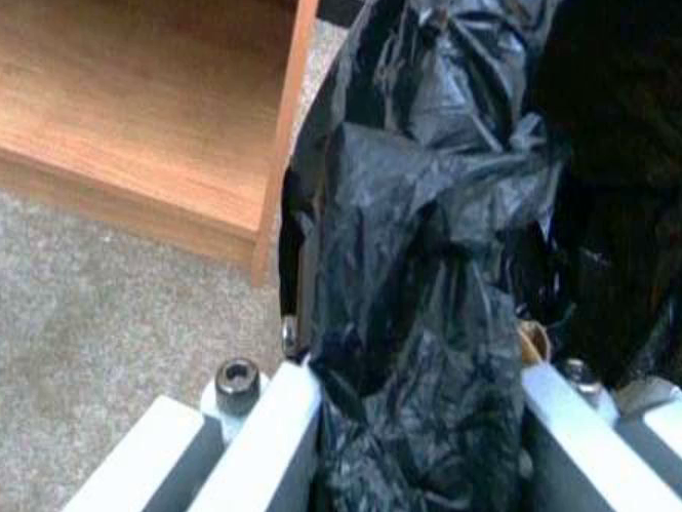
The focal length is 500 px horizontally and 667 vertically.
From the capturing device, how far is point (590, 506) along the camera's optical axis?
0.074m

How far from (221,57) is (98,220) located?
0.643 feet

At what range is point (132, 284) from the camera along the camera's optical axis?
503 millimetres

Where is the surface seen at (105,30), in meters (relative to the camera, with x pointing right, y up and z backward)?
(-0.268, 0.192, -0.554)

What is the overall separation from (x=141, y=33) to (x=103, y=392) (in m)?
0.308

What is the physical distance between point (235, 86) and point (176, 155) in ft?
0.348

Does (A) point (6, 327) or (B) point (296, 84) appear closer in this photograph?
(B) point (296, 84)

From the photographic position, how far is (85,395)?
1.464 ft

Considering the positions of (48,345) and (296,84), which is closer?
(296,84)

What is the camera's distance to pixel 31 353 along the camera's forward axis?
448 mm

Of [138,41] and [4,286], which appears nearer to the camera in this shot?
[4,286]

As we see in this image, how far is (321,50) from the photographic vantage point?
737mm

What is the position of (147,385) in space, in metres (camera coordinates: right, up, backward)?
(-0.180, -0.090, -0.465)

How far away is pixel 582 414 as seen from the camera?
0.083 m

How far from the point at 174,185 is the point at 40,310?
15.3 centimetres

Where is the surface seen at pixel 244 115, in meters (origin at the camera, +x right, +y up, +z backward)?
(-0.107, 0.117, -0.551)

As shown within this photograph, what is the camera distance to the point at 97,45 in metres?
0.539

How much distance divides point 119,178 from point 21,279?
0.121 meters

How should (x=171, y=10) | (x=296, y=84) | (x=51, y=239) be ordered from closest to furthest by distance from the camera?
(x=296, y=84) → (x=51, y=239) → (x=171, y=10)

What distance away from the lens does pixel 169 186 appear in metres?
0.483

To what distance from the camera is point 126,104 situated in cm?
51.5

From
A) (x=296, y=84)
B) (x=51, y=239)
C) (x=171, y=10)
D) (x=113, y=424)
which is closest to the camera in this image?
(x=296, y=84)

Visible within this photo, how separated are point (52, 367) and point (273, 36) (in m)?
0.379
